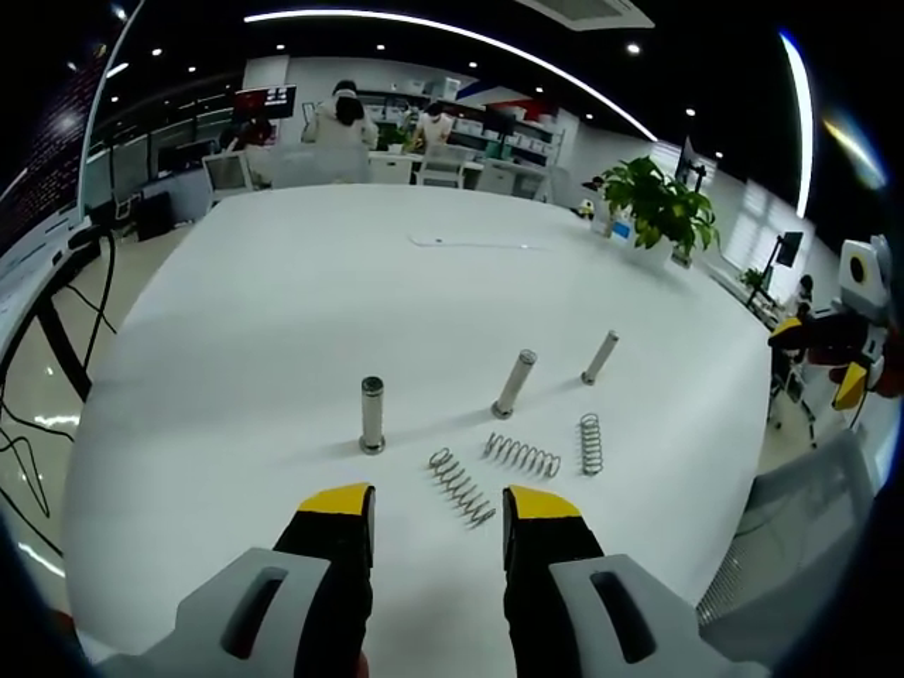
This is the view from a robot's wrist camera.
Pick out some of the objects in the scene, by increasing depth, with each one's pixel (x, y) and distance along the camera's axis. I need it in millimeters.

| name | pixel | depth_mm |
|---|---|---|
| metal coil spring | [447, 469] | 180 |
| metal coil spring | [528, 458] | 195 |
| silver metal pin | [503, 406] | 215 |
| metal coil spring | [589, 428] | 219 |
| green potted plant | [660, 206] | 565 |
| white office chair | [312, 164] | 917 |
| white office chair | [228, 174] | 1389 |
| white office chair | [496, 178] | 1623 |
| white office chair | [442, 165] | 2584 |
| green potted plant | [394, 137] | 2795 |
| black computer monitor | [497, 120] | 3189 |

